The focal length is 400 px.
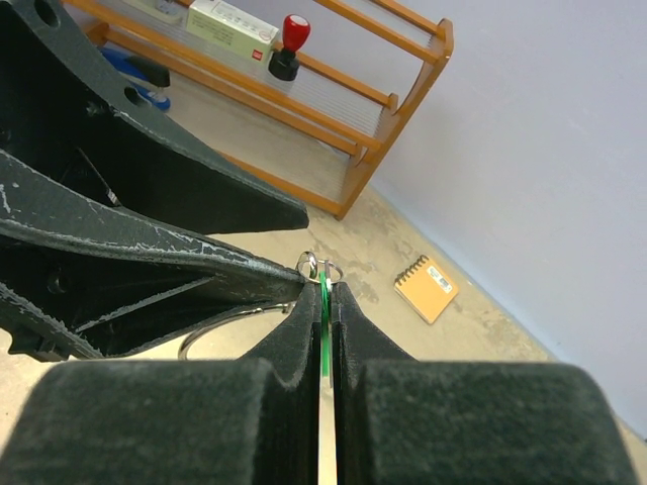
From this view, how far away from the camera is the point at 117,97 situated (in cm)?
13.3

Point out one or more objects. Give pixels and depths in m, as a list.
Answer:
- green-headed key [324, 310]: 0.116 m

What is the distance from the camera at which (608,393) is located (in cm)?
67.4

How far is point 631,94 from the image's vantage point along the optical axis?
1.583 feet

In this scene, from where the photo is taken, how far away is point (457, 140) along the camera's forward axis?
2.106ft

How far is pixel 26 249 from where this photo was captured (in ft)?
0.365

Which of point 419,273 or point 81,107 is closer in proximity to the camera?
point 81,107

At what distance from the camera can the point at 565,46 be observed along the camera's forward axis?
50.2 cm

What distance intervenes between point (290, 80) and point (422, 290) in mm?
371

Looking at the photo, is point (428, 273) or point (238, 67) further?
point (428, 273)

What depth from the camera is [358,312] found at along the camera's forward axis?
110 mm

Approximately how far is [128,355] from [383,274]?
507 mm

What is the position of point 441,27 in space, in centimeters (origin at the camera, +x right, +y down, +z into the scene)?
(13.8, -27.4, 49.0)

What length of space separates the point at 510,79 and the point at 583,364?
0.492 m

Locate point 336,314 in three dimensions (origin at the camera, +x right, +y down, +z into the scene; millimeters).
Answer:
(2, 18, 108)

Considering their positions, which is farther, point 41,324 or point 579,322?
point 579,322

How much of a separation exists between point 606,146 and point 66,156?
23.95 inches

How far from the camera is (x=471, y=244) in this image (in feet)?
2.319
